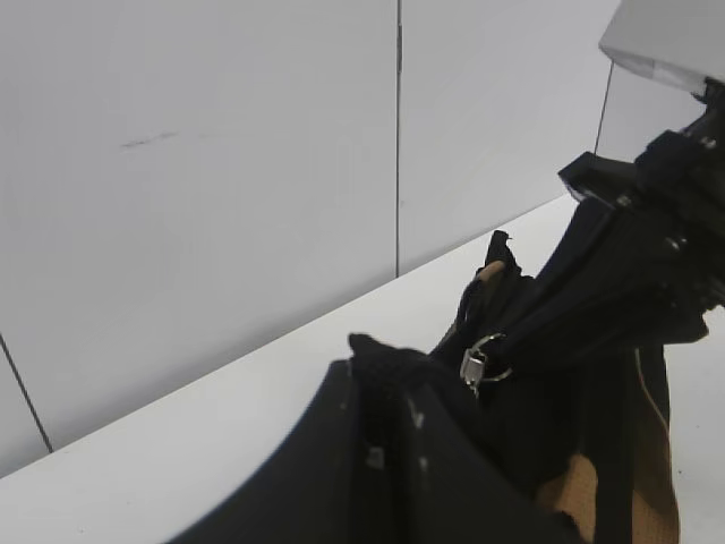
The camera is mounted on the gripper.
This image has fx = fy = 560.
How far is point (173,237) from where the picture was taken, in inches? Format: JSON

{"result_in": 16.6}

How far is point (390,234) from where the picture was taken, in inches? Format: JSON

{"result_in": 22.8}

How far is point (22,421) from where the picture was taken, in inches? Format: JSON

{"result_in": 15.8}

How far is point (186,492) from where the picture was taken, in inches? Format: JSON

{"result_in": 14.5}

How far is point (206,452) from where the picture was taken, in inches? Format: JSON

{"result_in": 15.6}

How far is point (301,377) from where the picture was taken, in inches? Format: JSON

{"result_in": 18.2}

